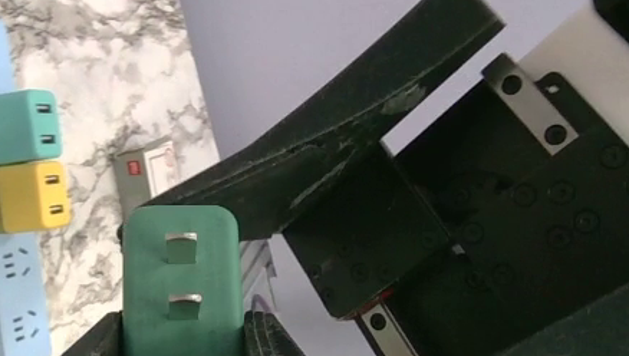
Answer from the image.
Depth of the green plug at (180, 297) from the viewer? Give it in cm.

approx. 13.3 centimetres

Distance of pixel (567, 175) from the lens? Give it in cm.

approx. 18.4 centimetres

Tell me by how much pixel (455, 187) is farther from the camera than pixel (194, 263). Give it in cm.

approx. 6.7 centimetres

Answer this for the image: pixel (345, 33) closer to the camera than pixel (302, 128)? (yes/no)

no

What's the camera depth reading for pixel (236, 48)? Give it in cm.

approx. 74.2 centimetres

